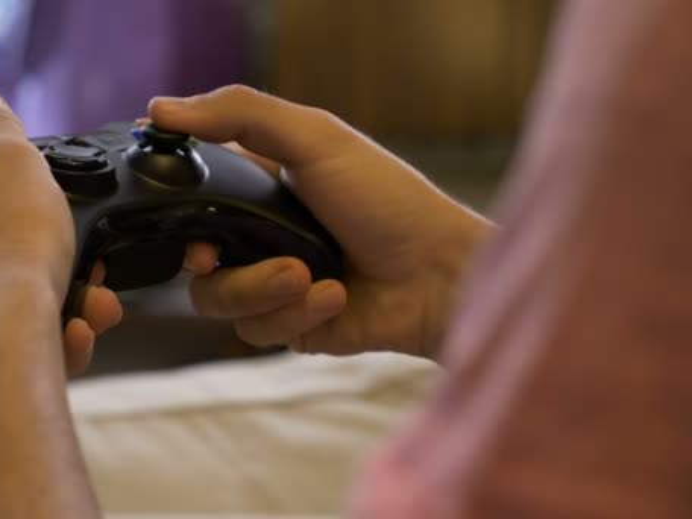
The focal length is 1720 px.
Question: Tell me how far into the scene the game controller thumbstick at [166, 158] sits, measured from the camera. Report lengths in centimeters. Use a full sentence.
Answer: The distance between the lens and the game controller thumbstick at [166, 158] is 54.8 cm.

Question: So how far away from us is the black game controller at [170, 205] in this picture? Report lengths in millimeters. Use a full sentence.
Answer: The range from the camera to the black game controller at [170, 205] is 538 mm.

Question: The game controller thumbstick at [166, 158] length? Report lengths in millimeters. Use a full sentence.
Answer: Measured along its longest side, the game controller thumbstick at [166, 158] is about 25 mm.

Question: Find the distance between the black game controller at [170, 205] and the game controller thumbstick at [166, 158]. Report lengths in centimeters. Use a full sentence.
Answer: distance from the black game controller at [170, 205] to the game controller thumbstick at [166, 158] is roughly 1.8 cm

